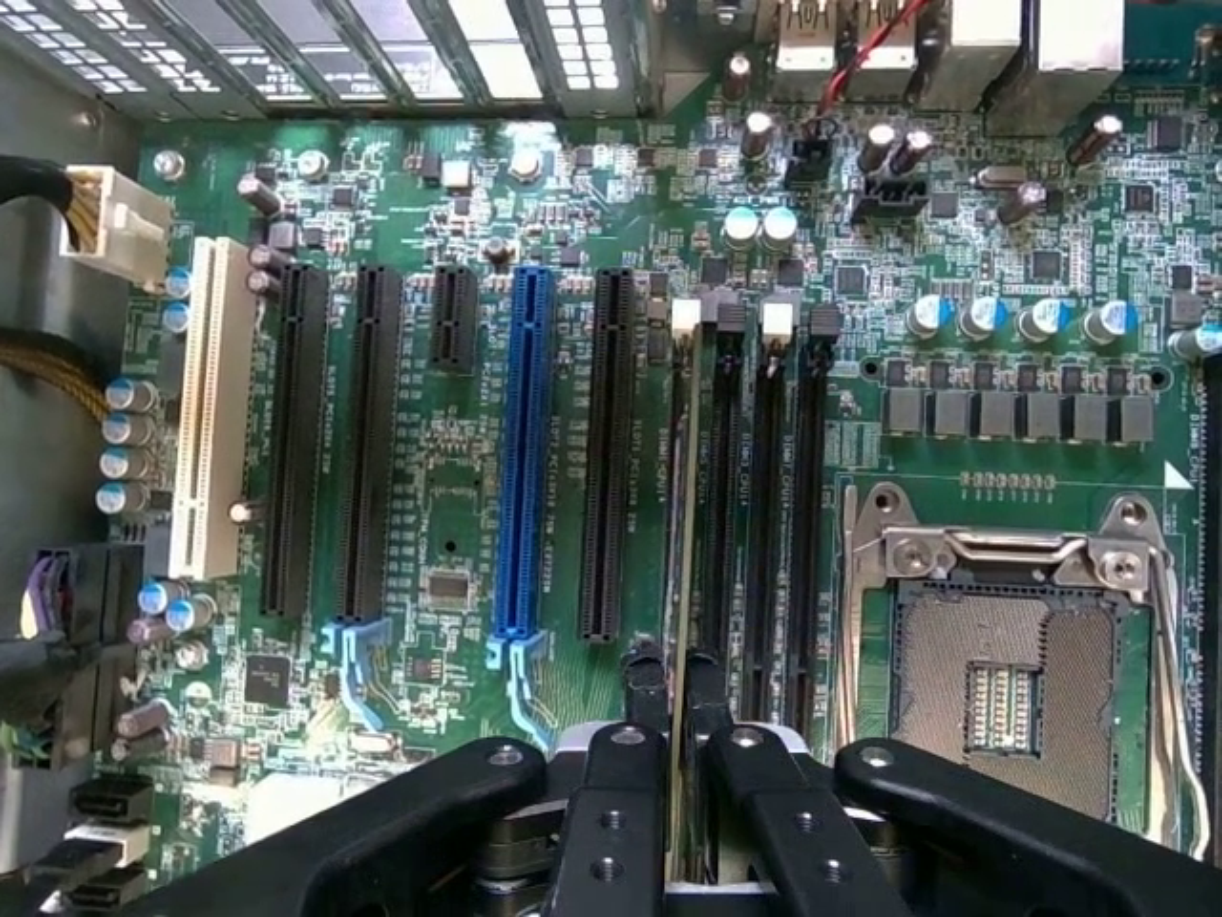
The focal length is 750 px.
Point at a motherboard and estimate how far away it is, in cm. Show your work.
Pixel: (592, 390)
Endpoints: (110, 493), (1198, 456)
Apparent size = √((1198 - 110)² + (493 - 456)²) = 1089 px
Physical size ≈ 26.8 cm
Distance = focal length × physical size / apparent size = 750 × 26.8 / 1089 = 18.5 cm
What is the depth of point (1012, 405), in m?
0.175
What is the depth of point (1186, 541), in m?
0.173
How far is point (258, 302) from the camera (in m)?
0.199
